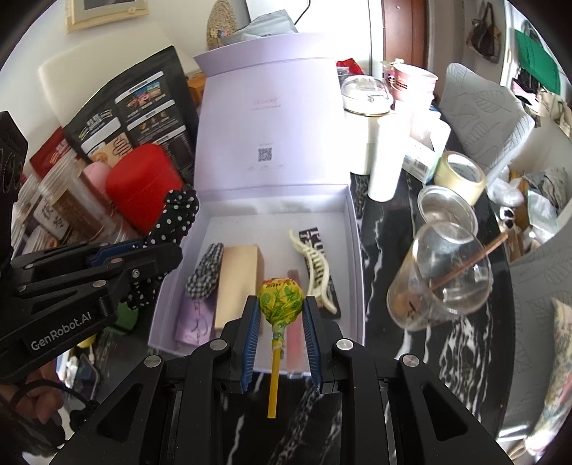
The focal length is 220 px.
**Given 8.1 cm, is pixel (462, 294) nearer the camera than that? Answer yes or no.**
No.

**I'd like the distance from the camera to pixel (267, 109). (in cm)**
27.7 cm.

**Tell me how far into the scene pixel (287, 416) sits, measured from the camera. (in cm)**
18.6 cm.

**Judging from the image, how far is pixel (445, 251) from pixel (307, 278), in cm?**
16.3 cm.

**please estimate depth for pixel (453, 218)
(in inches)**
10.2 in.

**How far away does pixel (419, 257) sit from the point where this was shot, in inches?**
6.6 in.

